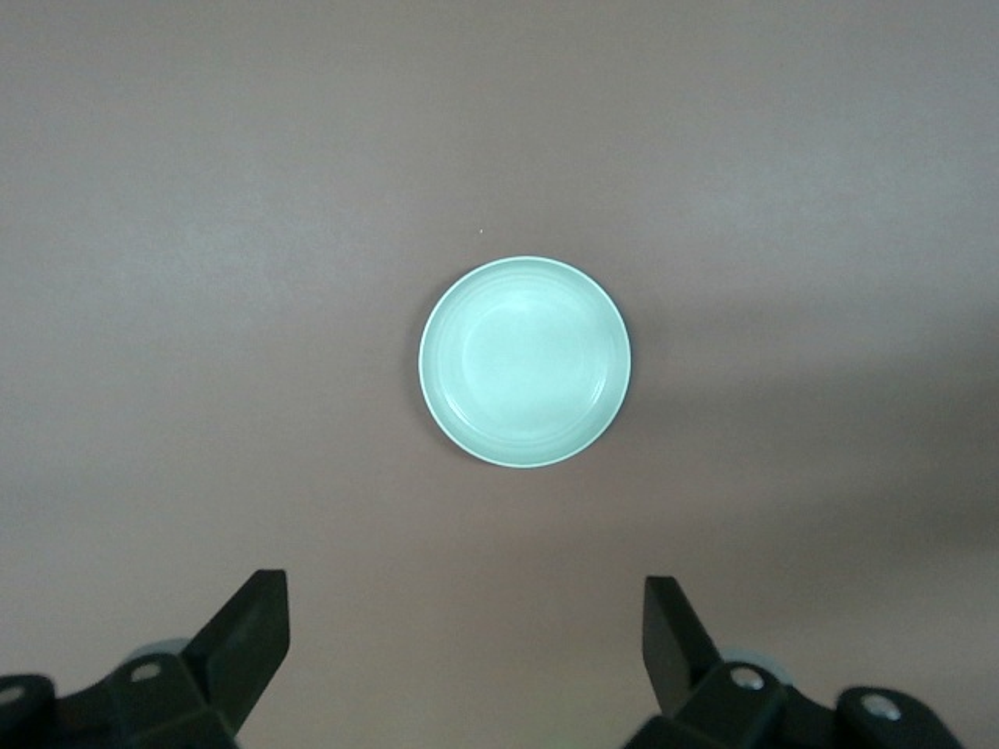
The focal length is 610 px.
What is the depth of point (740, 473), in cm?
54.8
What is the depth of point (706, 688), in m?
0.094
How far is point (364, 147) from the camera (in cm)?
50.1
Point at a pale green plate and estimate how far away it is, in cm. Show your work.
Pixel: (525, 351)
Opposite edges: (449, 437), (600, 287)
Apparent size = √((600 - 449)² + (437 - 287)²) = 213 px
True size ≈ 18.2 cm
Distance from the camera = focal length · true size / apparent size = 610 · 18.2 / 213 = 52.1 cm
